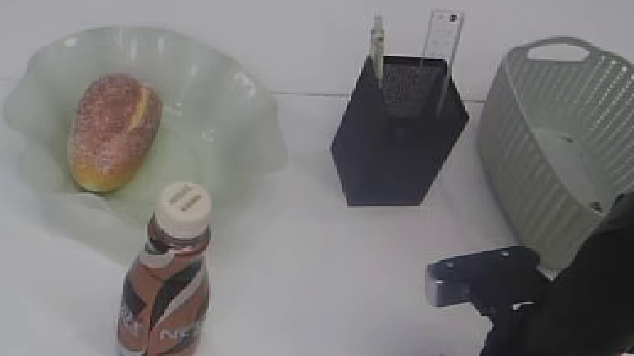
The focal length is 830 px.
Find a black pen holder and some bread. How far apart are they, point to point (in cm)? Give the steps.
Black pen holder: at (402, 125), depth ≈ 64.9 cm
Bread: at (117, 120), depth ≈ 64.1 cm
Difference across the image ≈ 22.1 cm
Depth difference = 64.9 − 64.1 = 0.8 cm
Straight-line distance = √(difference across the image² + depth difference²) = √(22.1² + 0.8²) = 22.1 cm
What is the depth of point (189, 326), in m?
0.545
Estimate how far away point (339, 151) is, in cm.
73.8
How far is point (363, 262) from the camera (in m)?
0.693
